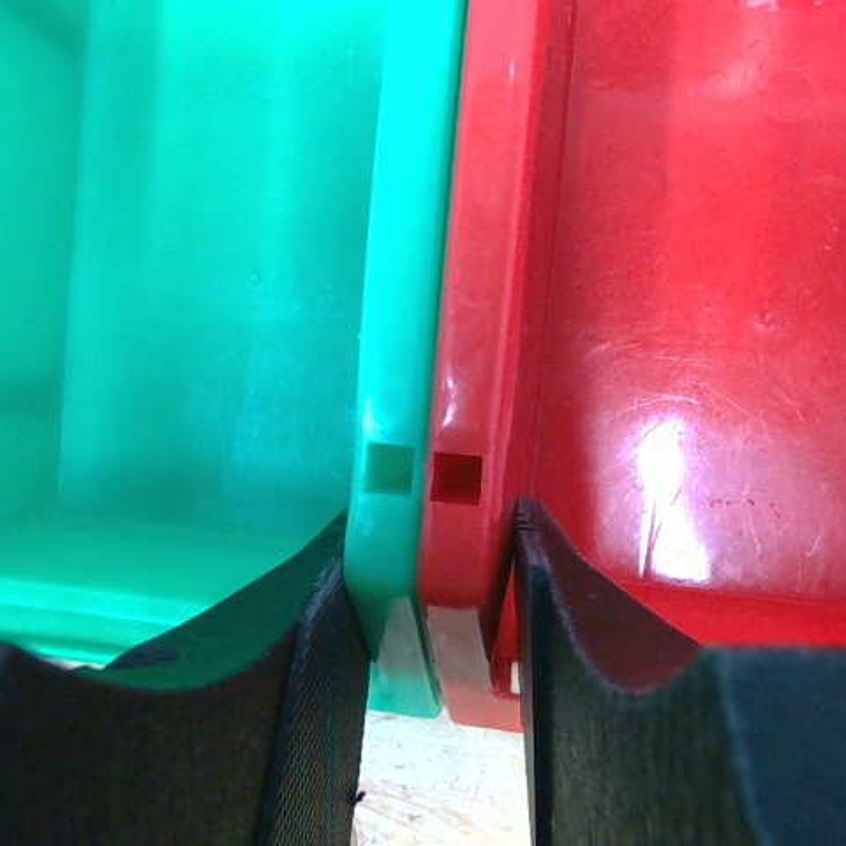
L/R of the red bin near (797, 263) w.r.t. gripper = right
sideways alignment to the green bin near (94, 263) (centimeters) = left by 9
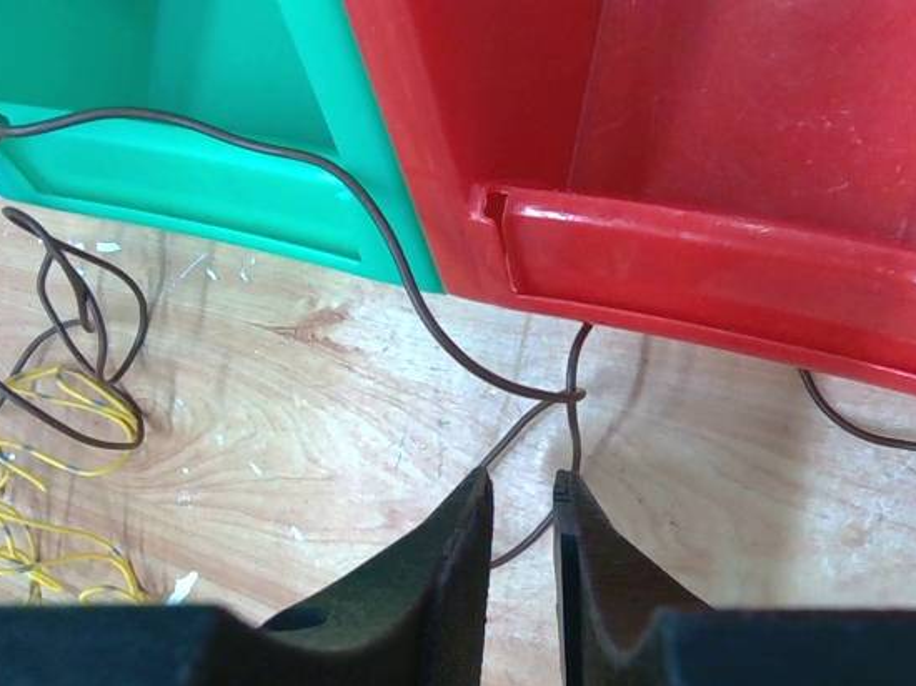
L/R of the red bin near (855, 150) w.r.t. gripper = right
